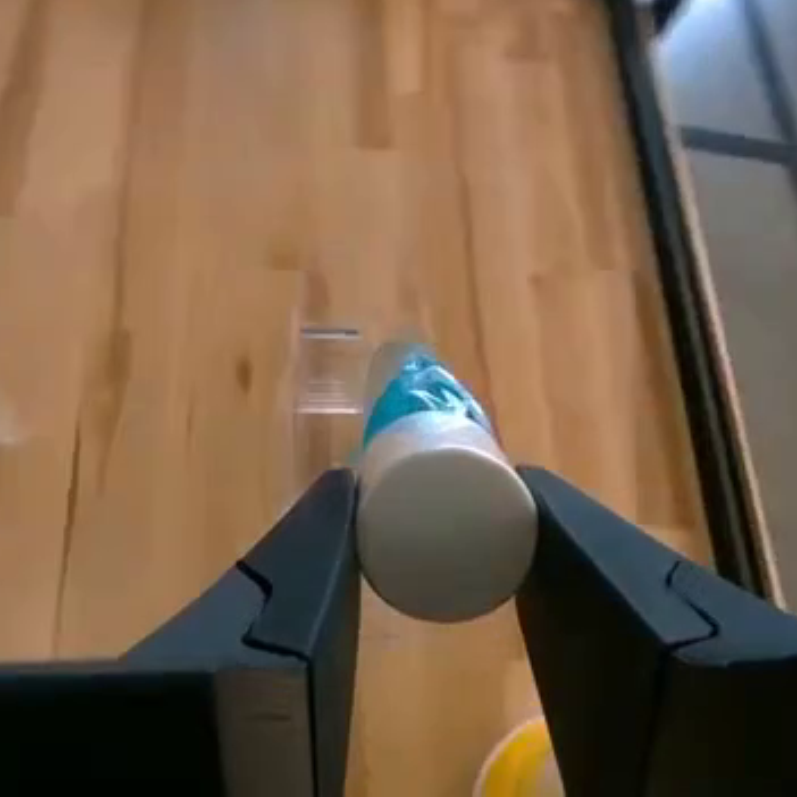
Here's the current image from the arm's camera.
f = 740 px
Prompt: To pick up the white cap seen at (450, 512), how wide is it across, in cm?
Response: 2.2 centimeters

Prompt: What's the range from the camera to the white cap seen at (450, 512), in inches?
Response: 3.5 inches

